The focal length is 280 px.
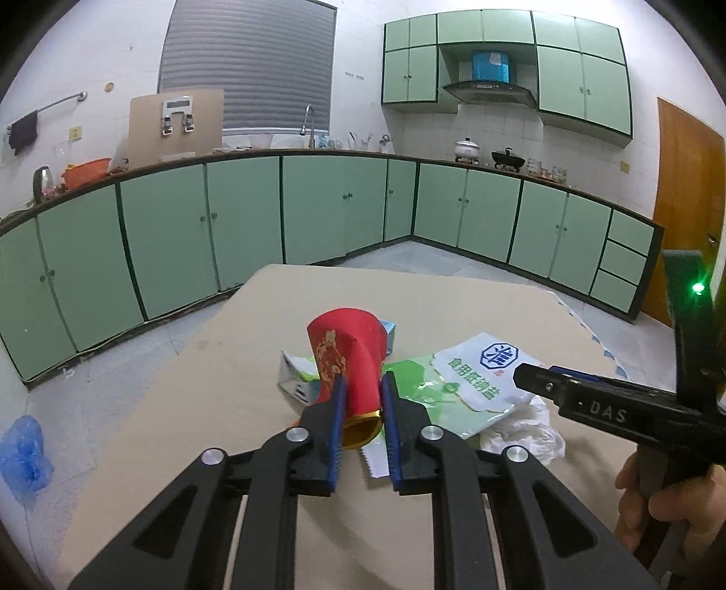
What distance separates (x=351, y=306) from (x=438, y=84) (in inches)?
99.31

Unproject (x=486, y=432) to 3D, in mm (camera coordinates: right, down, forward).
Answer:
(94, 94, 182)

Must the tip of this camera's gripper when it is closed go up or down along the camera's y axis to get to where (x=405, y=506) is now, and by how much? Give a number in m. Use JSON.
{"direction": "down", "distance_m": 0.095}

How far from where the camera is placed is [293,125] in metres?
1.728

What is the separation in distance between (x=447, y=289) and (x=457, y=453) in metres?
0.393

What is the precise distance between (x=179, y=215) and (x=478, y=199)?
2027mm

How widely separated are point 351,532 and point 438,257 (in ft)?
7.159

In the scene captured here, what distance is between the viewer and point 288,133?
1.729 m

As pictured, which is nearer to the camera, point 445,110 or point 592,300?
point 592,300

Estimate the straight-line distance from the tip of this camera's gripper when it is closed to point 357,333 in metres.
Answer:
0.025

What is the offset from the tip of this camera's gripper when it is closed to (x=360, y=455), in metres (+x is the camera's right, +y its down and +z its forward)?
(-0.002, 0.074, 0.055)

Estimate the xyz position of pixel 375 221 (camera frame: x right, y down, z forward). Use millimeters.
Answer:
(93, -668, 2056)

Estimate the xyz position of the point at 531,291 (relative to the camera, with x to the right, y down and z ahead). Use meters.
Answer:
(0.311, -0.034, 0.449)

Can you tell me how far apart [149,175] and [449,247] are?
2.216m

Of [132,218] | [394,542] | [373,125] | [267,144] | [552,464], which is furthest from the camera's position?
[373,125]

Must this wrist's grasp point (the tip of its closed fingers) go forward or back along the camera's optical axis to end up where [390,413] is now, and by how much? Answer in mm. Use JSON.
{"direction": "back", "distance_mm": 42}

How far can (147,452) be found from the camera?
0.154 meters

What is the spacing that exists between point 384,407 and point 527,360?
18.9cm

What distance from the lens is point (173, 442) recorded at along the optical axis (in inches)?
6.68

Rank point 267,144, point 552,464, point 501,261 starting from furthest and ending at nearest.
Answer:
point 501,261 > point 267,144 > point 552,464

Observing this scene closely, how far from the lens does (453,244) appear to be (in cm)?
225.3

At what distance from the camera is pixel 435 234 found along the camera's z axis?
234.3 cm

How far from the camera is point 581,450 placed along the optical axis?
0.168 meters

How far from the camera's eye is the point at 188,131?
1.011 meters

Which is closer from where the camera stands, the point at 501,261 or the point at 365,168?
the point at 365,168

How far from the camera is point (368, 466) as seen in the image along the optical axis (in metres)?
0.177

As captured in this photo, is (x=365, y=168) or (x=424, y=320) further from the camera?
(x=365, y=168)
